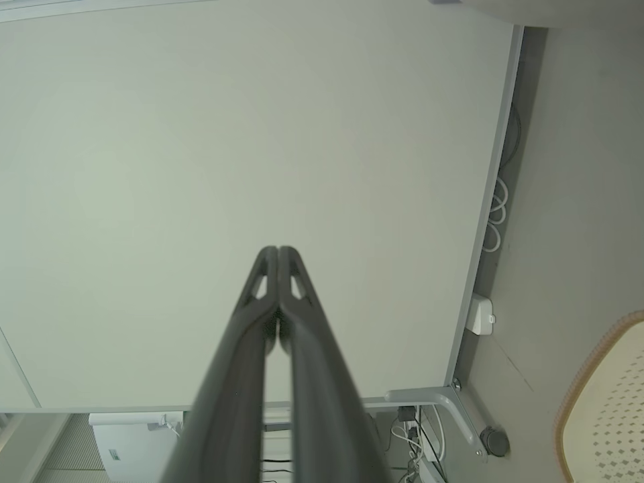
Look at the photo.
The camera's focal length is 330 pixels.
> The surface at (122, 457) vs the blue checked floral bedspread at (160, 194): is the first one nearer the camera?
I can't see the blue checked floral bedspread here.
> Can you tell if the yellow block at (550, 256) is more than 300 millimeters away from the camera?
I can't answer that: there isn't a yellow block in the photo.
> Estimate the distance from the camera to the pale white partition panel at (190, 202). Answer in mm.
639 millimeters.
